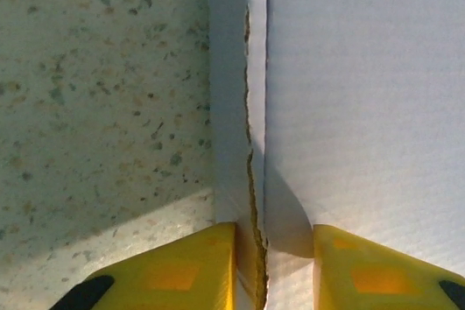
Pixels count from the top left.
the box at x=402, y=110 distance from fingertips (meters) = 0.054
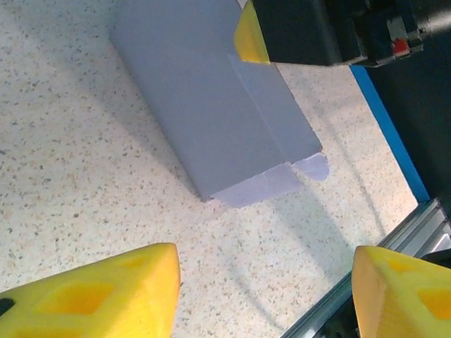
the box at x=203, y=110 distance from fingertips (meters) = 0.218
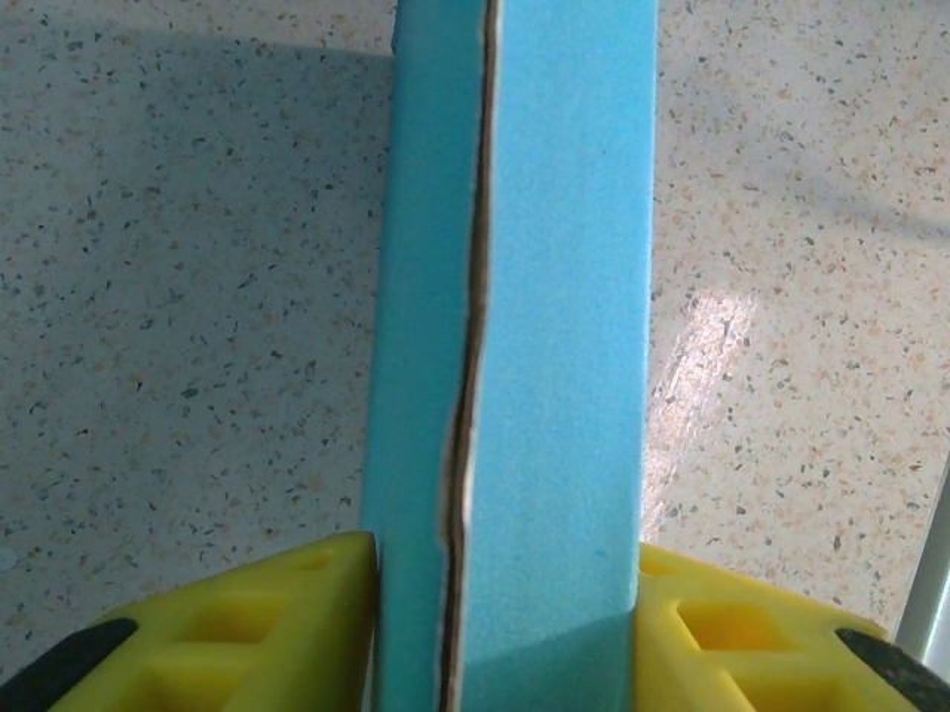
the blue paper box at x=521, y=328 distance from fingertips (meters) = 0.046
